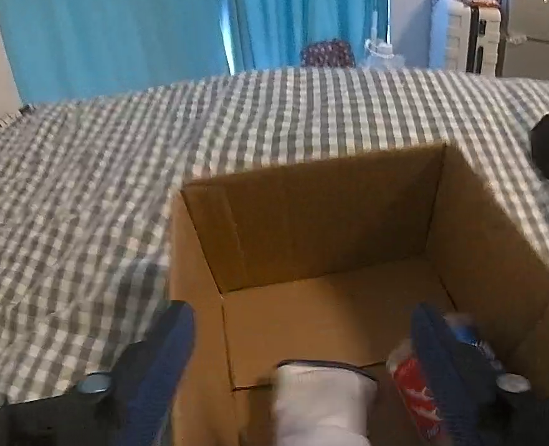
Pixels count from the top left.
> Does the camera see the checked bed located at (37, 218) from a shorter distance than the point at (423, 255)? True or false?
false
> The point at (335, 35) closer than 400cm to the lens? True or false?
true
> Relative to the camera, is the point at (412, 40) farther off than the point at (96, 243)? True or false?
true
